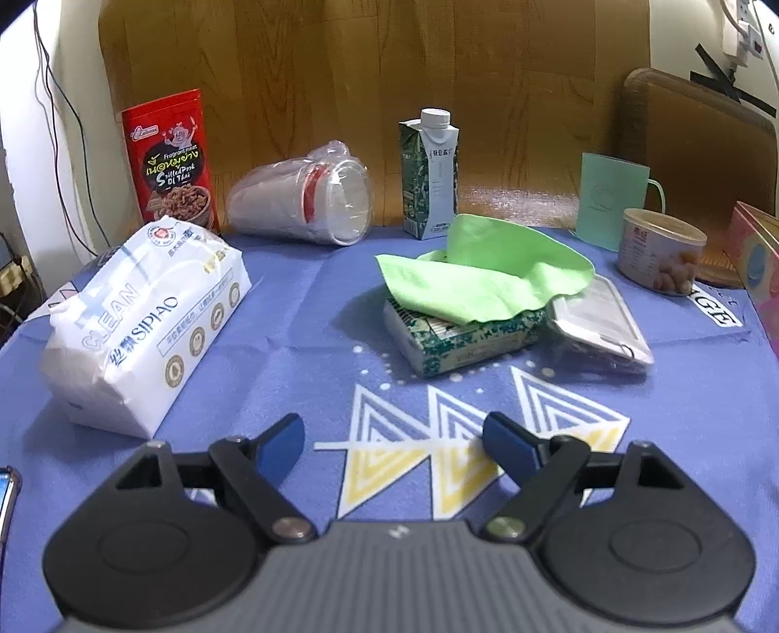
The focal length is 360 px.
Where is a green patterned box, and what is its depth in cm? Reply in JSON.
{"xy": [462, 341], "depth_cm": 17.8}
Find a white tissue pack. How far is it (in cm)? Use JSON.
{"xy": [141, 316], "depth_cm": 15.5}
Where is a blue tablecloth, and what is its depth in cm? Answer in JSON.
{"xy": [292, 321], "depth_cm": 23.3}
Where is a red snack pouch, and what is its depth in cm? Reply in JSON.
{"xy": [170, 160], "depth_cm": 28.3}
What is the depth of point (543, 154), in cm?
38.9
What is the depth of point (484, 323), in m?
0.18
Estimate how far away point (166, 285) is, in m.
0.18
